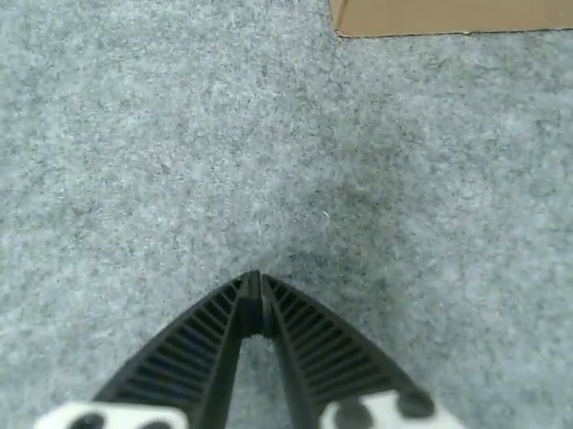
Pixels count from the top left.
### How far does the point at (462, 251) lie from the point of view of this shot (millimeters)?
141 millimeters

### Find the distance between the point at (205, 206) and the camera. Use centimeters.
12.9 centimeters

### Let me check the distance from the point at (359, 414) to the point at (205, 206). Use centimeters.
7.8 centimeters

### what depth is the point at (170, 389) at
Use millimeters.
79 millimeters

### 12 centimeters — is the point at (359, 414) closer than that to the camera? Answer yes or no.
yes

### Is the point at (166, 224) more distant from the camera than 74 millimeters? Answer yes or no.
yes

